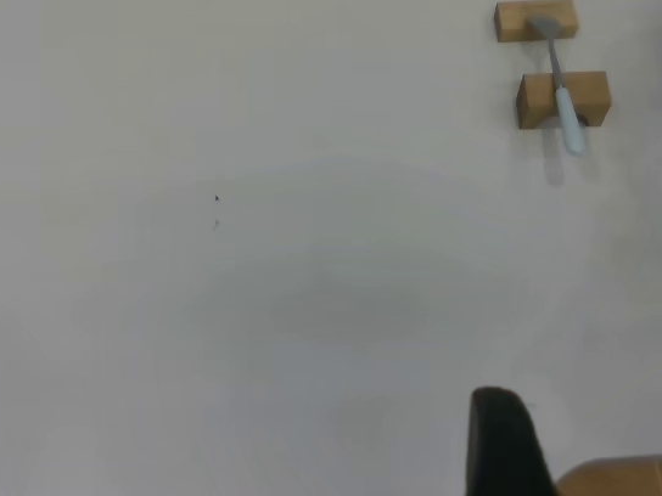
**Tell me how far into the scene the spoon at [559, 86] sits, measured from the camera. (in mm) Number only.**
532

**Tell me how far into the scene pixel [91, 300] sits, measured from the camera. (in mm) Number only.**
523

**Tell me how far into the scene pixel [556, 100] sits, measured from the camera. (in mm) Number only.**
532

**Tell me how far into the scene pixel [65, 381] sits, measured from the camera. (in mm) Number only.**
497

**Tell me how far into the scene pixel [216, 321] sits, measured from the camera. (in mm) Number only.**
508

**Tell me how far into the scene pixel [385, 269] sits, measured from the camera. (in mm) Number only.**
517

